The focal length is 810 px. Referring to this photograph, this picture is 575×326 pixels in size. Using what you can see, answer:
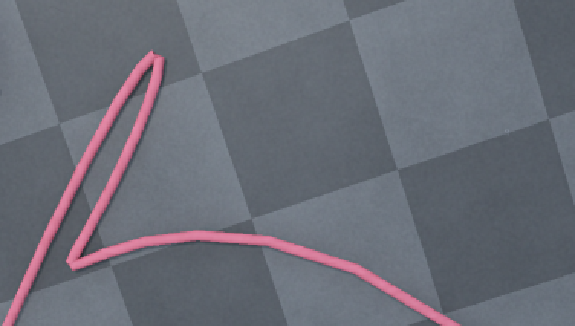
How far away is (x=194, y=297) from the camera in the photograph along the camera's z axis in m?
0.264

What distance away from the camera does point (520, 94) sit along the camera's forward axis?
261 mm

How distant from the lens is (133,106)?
263mm

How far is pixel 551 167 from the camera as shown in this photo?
0.261 metres
